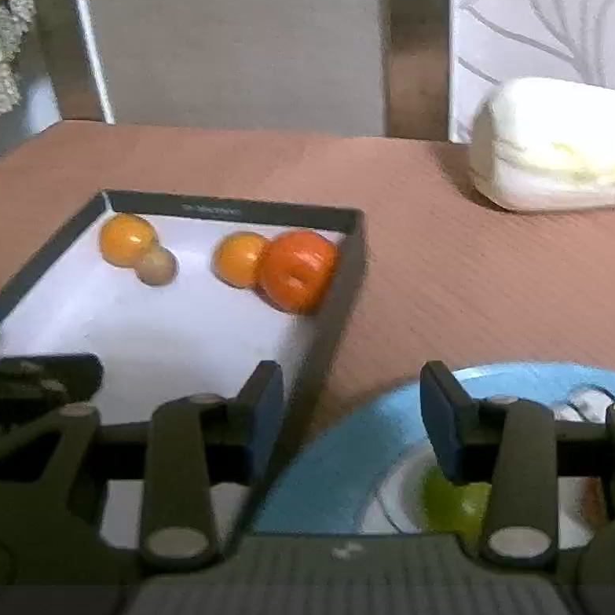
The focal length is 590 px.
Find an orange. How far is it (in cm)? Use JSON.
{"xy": [238, 254], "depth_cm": 30.6}
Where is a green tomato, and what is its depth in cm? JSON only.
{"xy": [452, 510], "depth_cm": 18.4}
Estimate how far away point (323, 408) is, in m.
0.253
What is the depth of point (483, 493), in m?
0.186
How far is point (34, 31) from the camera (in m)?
0.489
